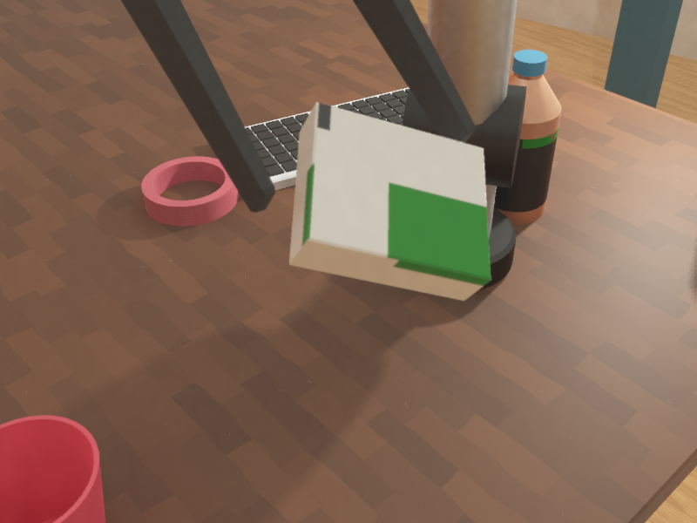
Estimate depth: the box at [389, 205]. 11.4 in
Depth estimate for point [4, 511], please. 18.9 in
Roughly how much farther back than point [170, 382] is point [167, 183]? 8.7 in
